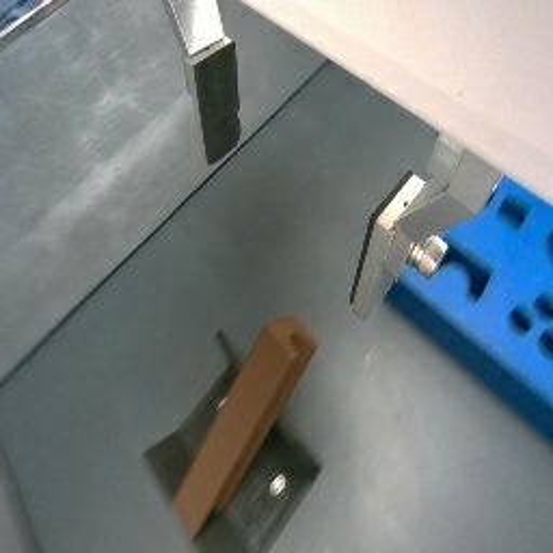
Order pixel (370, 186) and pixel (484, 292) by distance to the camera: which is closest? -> Pixel (484, 292)
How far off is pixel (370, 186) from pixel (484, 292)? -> 16.5 cm
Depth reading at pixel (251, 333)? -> 37.0 cm
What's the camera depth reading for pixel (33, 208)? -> 36.6 cm
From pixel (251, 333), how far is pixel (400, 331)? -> 15.9 cm
